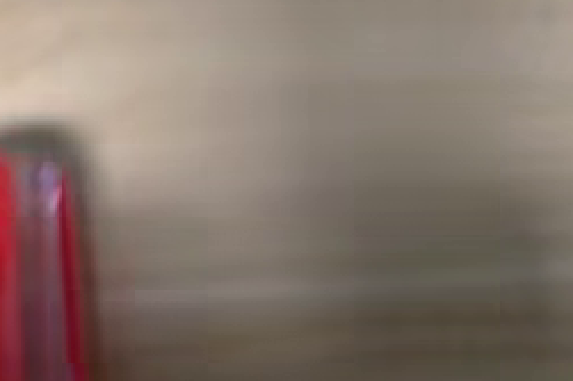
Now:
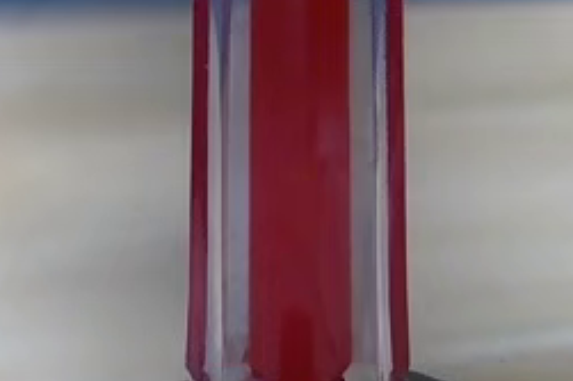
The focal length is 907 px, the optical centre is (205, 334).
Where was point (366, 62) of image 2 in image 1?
moved
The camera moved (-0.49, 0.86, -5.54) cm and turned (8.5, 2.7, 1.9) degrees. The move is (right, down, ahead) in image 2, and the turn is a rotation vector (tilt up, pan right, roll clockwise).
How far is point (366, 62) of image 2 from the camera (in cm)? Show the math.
In image 1: it moved, so can't triangulate
Depth ≈ 9.8 cm
